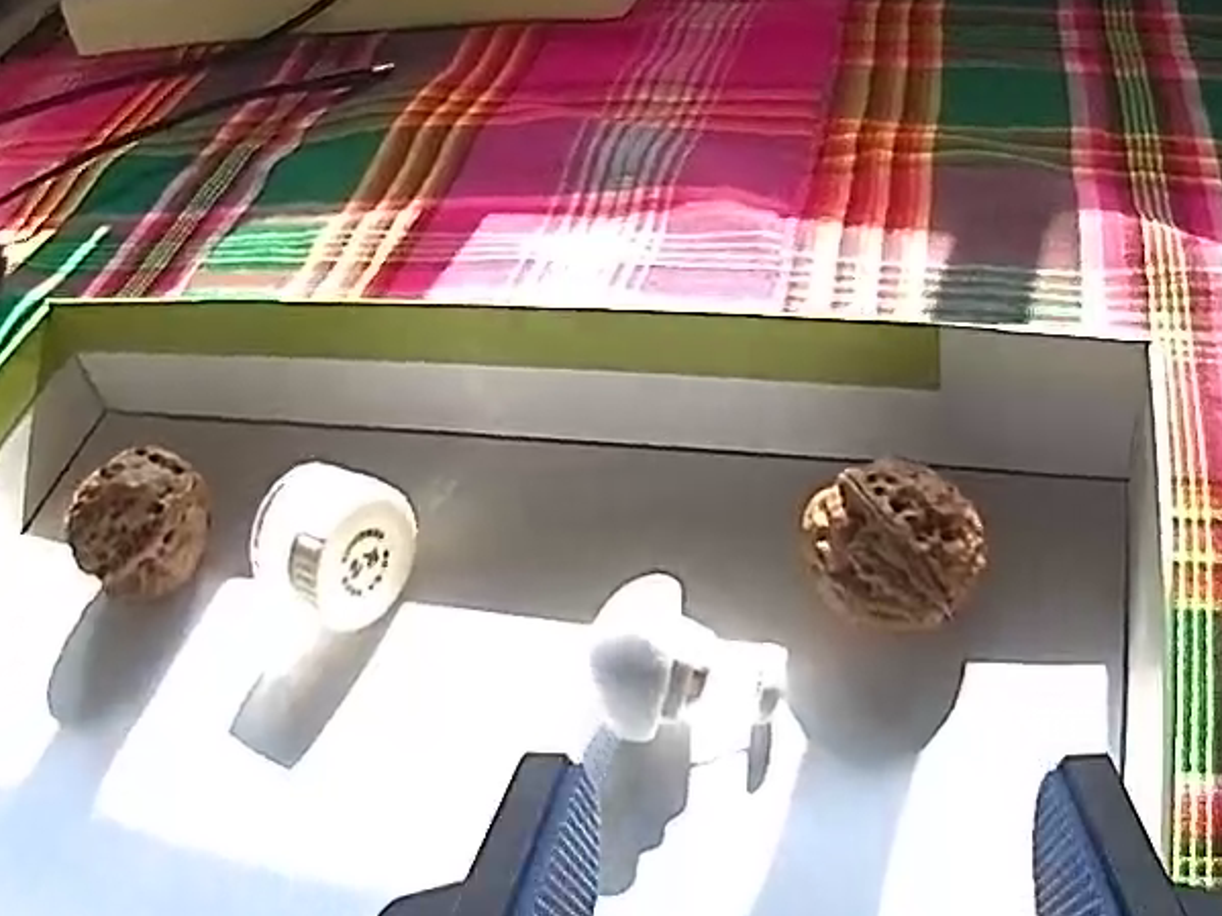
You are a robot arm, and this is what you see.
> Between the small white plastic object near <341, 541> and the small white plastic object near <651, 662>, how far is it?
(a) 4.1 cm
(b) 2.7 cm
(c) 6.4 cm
(c) 6.4 cm
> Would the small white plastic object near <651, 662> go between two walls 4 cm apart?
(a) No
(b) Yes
(b) Yes
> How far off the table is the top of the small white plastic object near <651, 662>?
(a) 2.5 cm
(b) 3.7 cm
(a) 2.5 cm
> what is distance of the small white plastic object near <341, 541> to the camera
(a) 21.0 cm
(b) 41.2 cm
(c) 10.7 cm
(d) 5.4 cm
(a) 21.0 cm
